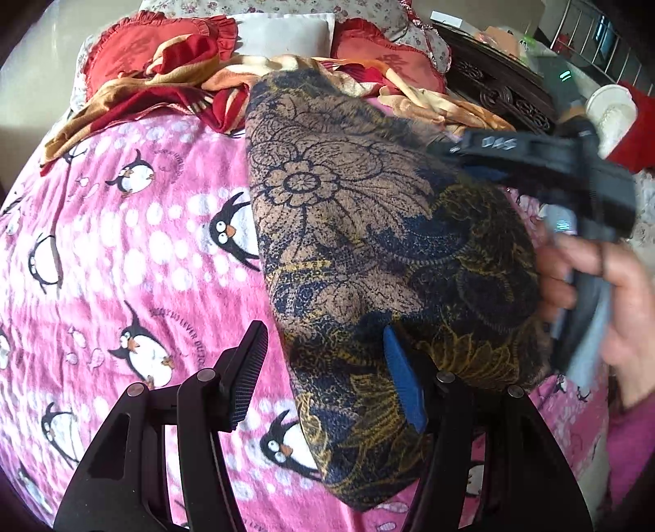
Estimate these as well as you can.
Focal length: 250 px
Q1. So which is further, pixel 239,413 or the rumpled orange-and-red cloth at 172,82?
A1. That would be the rumpled orange-and-red cloth at 172,82.

Q2. Pixel 385,249 or pixel 242,110: which one is farther away from the camera?
A2. The more distant is pixel 242,110.

Q3. Please report the distance between the lens and the dark floral garment at 369,246. I need it in centimeters.
A3. 12.0 centimeters.

Q4. Based on this photo, what's the distance between the dark floral garment at 369,246 and the rumpled orange-and-red cloth at 172,82 in centimeters?
A4. I get 26.5 centimeters.

Q5. What depth would a depth sensor at the camera report for pixel 310,373 in centimeters?
A5. Maybe 10.3 centimeters.

Q6. hey which is further back, pixel 249,474 or pixel 445,406
A6. Pixel 249,474 is further.

Q7. What depth does the camera see pixel 270,371 at in centimeters?
A7. It's about 13.9 centimeters away.

